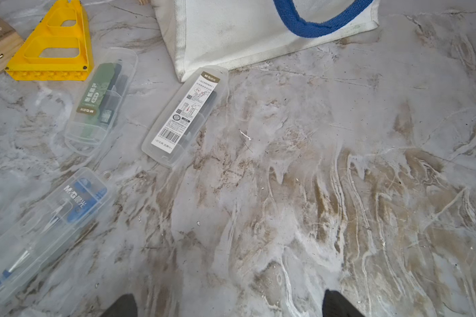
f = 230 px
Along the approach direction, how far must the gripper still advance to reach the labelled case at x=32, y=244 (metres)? 0.093
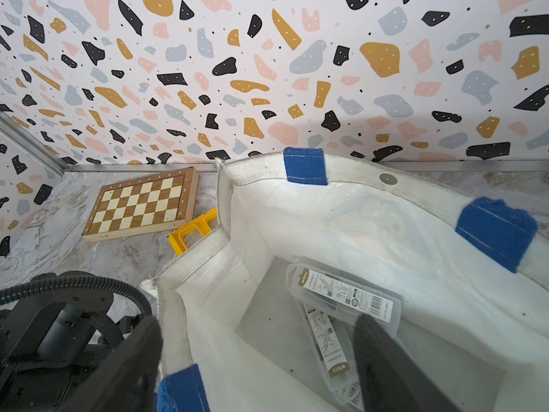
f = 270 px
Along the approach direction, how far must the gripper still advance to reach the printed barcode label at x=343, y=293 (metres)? 0.177
